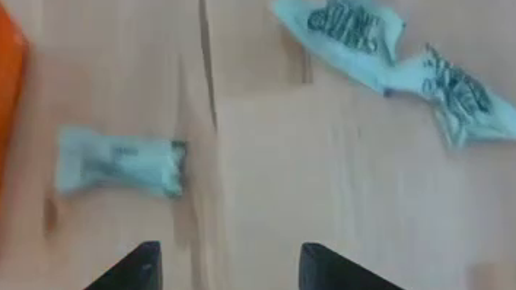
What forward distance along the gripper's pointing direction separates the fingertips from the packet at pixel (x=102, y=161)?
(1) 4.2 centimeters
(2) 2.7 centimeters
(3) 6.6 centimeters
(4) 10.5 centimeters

4

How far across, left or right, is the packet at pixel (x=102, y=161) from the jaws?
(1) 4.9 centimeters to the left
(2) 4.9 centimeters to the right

1

